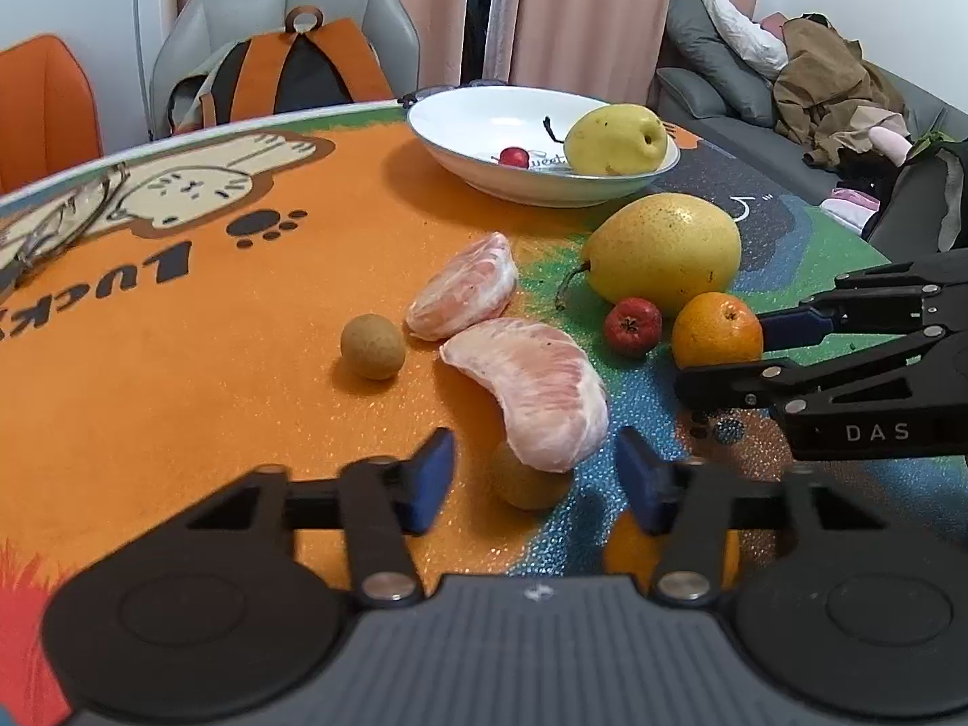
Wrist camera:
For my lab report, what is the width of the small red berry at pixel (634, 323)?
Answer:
2.6 cm
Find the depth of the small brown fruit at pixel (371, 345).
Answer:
18.5 cm
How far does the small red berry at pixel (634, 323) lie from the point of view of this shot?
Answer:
21.6 cm
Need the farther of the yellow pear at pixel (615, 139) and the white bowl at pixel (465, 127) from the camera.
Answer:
the white bowl
